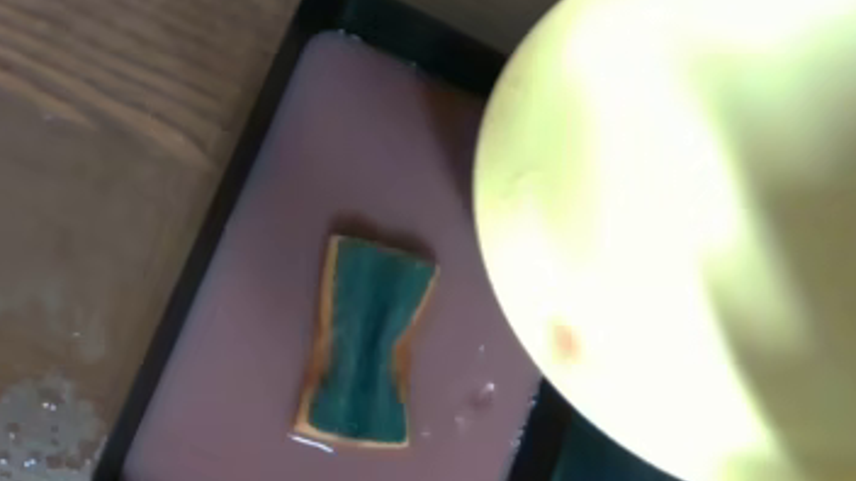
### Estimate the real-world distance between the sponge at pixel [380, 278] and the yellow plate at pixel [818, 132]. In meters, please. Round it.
0.19

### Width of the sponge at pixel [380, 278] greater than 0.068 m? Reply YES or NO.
NO

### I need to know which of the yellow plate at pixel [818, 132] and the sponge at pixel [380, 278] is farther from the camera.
sponge

